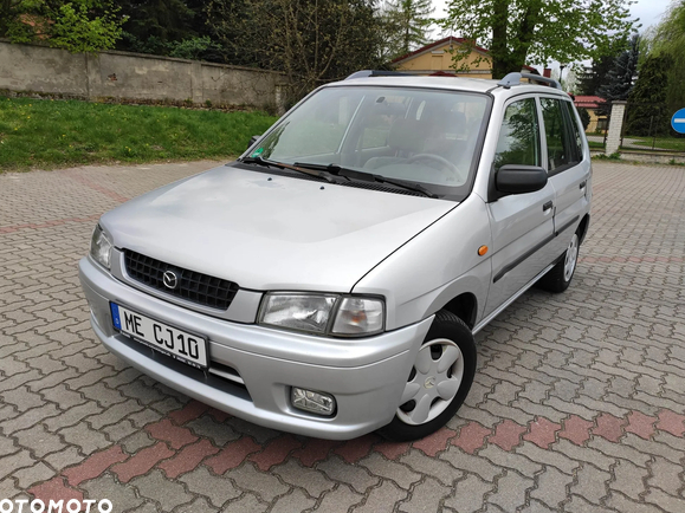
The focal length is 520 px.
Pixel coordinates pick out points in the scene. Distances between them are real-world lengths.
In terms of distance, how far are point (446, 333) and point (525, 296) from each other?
2610 millimetres

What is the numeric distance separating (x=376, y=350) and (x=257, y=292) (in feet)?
1.73

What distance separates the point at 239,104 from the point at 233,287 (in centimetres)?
1872

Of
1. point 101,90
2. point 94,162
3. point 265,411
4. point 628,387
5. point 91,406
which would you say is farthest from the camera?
point 101,90

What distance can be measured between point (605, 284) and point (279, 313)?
4.30 metres

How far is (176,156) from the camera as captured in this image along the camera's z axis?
1287 cm

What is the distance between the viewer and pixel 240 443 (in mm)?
2542

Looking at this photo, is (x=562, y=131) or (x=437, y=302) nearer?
(x=437, y=302)

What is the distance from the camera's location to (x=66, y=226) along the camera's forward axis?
21.2 feet

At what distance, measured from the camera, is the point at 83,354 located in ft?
10.9

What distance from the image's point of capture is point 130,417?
2.69m

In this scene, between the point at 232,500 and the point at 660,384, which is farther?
the point at 660,384

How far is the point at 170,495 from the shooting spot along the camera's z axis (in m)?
2.19

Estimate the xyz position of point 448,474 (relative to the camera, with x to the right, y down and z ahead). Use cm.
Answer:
(49, 100, 241)

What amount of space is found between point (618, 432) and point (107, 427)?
2656mm

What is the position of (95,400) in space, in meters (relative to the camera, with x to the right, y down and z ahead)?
(-1.34, 0.78, 2.83)

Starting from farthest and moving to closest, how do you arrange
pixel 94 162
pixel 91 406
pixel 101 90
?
pixel 101 90, pixel 94 162, pixel 91 406

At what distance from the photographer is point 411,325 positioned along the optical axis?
86.9 inches

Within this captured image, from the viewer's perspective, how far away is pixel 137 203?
2.90 meters

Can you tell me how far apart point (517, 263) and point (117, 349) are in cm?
234

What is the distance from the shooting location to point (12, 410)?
8.89 ft

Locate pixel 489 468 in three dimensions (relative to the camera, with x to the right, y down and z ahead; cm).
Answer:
(69, 100, 246)

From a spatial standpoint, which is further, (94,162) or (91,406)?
(94,162)
